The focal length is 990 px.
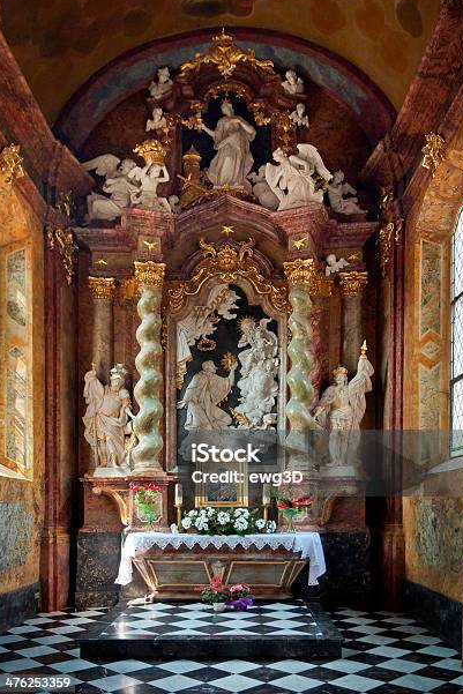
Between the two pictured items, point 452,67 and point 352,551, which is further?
point 352,551

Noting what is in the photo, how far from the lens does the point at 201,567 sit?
457 inches

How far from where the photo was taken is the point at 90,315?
1374 cm

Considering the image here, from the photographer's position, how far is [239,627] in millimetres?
9638

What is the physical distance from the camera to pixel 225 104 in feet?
45.6

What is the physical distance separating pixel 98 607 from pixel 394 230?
615 cm

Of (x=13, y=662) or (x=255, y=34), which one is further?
(x=255, y=34)

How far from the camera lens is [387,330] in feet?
42.8

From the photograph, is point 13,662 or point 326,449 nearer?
point 13,662

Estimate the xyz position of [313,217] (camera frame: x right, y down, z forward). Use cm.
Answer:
(107, -168, 1290)

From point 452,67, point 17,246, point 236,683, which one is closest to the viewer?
point 236,683

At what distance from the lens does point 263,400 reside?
13431 mm

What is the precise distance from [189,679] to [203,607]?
2399 millimetres

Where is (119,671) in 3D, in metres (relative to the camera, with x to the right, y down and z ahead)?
(-0.97, 2.82, 8.62)

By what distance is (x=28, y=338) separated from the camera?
39.5 ft

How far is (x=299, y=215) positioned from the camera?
12965mm

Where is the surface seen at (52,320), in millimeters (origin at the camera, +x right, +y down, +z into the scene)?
(-2295, -341, 12720)

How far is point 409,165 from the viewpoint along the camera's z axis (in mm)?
12526

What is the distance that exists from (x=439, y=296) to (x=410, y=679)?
5.09 m

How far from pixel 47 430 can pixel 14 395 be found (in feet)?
2.64

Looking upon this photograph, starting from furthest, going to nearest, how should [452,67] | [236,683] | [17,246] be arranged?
1. [17,246]
2. [452,67]
3. [236,683]

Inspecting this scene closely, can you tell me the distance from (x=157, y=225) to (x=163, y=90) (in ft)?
7.08

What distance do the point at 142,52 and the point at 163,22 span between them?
0.51 m
